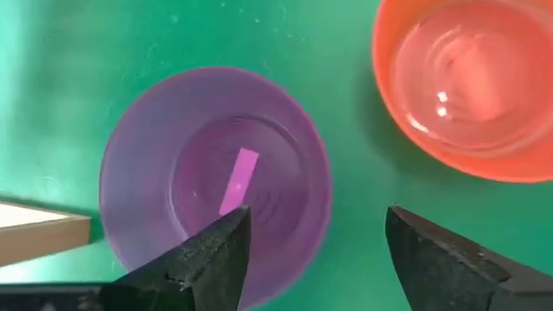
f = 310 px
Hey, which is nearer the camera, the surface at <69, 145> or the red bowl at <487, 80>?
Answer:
The red bowl at <487, 80> is nearer the lens.
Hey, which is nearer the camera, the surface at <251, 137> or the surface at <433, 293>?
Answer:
The surface at <433, 293> is nearer the lens.
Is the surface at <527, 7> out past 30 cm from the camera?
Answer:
no
